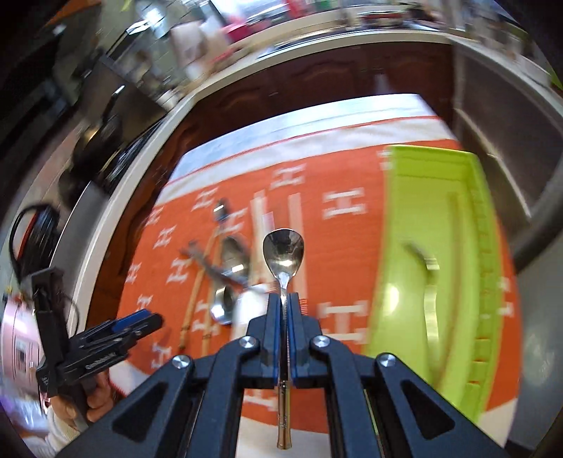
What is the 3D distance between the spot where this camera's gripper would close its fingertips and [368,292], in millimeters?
114

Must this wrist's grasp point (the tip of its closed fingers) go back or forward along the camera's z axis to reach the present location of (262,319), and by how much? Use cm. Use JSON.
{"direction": "back", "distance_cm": 3.3}

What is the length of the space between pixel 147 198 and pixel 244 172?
14.59 inches

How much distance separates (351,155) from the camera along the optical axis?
0.300 metres

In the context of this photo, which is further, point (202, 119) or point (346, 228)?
point (202, 119)

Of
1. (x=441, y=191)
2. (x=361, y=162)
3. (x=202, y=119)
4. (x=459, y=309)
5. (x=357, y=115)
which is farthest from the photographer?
(x=202, y=119)

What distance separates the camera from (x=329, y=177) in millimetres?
295

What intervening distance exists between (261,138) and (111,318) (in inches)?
22.48

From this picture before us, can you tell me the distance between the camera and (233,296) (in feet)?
0.831

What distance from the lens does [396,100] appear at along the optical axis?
0.341m

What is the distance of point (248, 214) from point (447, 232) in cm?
27.2

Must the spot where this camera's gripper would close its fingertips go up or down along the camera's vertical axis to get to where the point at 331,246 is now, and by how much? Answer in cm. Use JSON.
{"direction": "up", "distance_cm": 3.2}

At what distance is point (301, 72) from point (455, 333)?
86.2 centimetres

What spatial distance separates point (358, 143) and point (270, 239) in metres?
0.264

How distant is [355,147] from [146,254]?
0.451m

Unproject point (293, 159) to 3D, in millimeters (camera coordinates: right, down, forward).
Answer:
(20, -140, 345)

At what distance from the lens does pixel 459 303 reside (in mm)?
151

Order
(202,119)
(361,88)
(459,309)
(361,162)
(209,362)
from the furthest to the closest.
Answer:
(202,119)
(361,88)
(361,162)
(459,309)
(209,362)

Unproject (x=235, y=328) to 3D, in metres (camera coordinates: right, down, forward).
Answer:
(-0.052, 0.095, 0.222)

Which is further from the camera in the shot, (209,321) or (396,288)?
(209,321)

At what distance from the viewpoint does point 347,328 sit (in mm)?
193

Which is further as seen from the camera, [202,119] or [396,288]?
[202,119]

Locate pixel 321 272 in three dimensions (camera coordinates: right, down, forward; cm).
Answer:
(4.3, 3.2, 23.3)

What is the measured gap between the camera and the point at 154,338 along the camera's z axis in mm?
280

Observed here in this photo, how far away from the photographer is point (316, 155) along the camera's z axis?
1.078 ft

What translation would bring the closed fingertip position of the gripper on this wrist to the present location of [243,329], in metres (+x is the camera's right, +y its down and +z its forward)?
(-0.043, 0.056, 0.086)

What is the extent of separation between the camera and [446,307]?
0.515 ft
